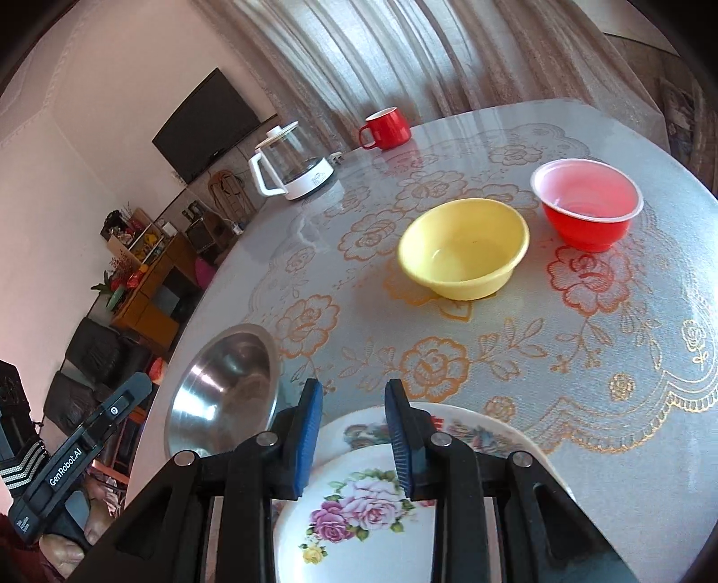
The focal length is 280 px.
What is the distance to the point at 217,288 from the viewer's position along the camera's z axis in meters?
0.521

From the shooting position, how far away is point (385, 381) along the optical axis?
214mm

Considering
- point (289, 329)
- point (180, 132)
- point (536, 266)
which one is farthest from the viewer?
point (180, 132)

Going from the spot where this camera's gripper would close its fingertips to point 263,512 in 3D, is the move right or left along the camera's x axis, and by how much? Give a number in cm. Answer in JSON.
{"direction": "left", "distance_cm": 2.2}

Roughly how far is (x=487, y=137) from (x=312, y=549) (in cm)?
61.4

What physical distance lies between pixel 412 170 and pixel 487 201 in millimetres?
251

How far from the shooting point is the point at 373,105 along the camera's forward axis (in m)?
1.329

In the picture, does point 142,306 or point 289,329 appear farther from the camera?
point 142,306

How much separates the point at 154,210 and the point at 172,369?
2885 millimetres

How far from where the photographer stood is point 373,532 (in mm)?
129

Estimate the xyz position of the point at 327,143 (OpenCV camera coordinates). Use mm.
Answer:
(-166, -1139, 1590)

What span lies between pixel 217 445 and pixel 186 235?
277.9 centimetres

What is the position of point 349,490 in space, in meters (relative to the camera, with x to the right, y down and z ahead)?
(-0.002, 0.110, 0.148)

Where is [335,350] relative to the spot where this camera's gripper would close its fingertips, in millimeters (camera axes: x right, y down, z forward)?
(-17, -1, 131)

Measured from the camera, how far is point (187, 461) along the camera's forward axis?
63 millimetres

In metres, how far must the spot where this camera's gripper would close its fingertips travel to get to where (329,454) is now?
0.061

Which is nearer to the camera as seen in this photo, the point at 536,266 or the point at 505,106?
the point at 536,266

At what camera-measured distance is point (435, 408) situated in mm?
139

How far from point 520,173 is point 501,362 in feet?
0.908

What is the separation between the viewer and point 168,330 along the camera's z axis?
2293mm

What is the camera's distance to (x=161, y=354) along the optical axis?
2.137 meters

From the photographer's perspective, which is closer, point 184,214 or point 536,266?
point 536,266

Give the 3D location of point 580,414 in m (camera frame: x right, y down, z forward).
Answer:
(0.144, 0.064, 0.122)

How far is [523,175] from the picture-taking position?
28.0 cm

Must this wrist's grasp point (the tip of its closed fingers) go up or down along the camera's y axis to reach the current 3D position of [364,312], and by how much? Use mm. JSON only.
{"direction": "up", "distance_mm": 38}

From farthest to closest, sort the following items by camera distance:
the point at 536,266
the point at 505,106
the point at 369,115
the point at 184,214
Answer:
the point at 184,214, the point at 369,115, the point at 505,106, the point at 536,266

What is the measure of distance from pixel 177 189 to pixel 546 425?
2933 millimetres
